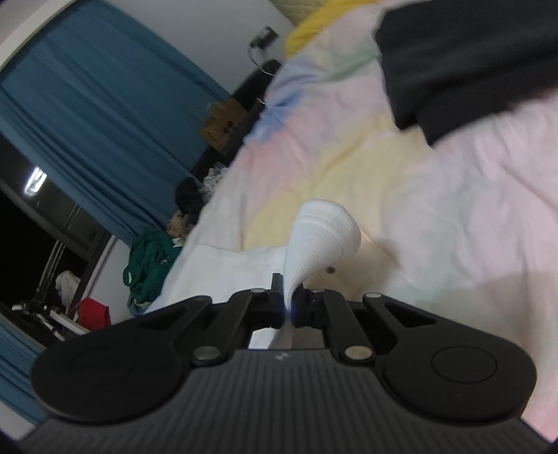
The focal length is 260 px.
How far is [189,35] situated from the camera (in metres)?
1.57

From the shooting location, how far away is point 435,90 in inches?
9.01

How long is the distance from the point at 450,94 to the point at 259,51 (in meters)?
1.83

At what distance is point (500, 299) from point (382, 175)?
204mm

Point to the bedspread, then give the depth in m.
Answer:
(435, 195), 0.224 m

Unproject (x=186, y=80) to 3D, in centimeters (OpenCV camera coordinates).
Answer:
(-83.8, -122.7, 185.0)

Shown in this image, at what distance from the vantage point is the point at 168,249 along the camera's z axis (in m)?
1.46

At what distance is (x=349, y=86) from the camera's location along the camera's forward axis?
0.46 metres

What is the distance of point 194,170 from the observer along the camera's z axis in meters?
1.84

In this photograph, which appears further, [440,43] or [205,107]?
[205,107]

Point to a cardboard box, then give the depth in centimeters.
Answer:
(223, 127), 175.0 centimeters

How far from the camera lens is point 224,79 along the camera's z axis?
76.13 inches

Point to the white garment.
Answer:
(324, 230)

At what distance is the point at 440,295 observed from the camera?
17.0cm

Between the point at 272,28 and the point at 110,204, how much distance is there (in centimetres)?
165.1

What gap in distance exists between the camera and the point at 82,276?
4.956ft

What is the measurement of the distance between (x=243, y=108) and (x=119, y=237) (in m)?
1.30

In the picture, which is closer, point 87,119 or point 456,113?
point 456,113

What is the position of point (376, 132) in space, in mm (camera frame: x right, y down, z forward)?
(132, -133, 344)

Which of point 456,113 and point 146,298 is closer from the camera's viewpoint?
point 456,113

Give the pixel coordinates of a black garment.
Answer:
(464, 59)
